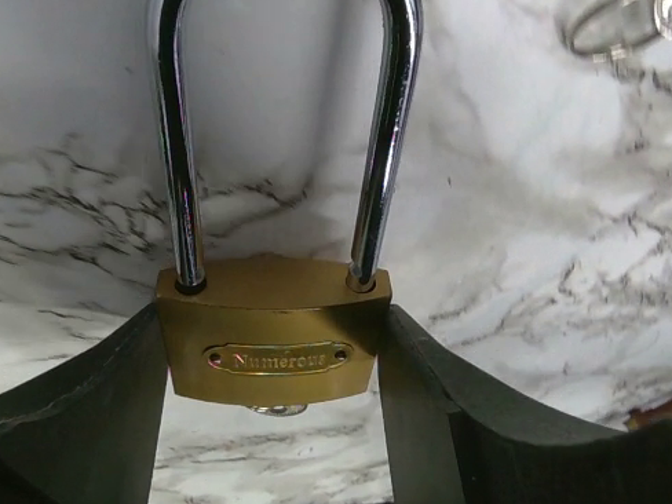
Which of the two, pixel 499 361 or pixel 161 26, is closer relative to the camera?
pixel 161 26

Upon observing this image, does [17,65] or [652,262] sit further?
[652,262]

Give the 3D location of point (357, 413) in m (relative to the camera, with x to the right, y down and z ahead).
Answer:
(0.010, 0.077, 0.258)

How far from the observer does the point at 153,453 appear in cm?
11.9

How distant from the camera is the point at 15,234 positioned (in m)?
0.110

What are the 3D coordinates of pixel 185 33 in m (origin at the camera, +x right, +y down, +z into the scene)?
(-0.026, -0.037, 0.090)

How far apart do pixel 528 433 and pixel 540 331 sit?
0.201 meters

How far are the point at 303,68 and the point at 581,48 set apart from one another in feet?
0.219

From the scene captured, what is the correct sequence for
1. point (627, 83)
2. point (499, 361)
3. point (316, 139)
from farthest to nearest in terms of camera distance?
point (499, 361) > point (627, 83) > point (316, 139)

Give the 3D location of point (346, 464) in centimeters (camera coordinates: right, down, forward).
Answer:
(0.6, 12.5, 31.7)

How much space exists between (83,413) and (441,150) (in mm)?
99

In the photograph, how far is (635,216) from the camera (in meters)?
0.198

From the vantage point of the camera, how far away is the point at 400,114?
0.336ft

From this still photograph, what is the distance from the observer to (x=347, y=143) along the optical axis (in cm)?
12.3

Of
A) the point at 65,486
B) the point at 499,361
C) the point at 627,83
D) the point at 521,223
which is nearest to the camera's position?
the point at 65,486

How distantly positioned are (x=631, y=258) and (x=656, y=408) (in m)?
0.300

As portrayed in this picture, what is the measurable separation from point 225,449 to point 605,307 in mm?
186

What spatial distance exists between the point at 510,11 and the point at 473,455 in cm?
8.7

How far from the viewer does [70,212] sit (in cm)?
11.0

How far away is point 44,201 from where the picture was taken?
0.106m

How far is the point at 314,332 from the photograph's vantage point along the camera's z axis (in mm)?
134

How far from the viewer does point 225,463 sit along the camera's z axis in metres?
0.254

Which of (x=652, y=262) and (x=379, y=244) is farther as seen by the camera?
(x=652, y=262)
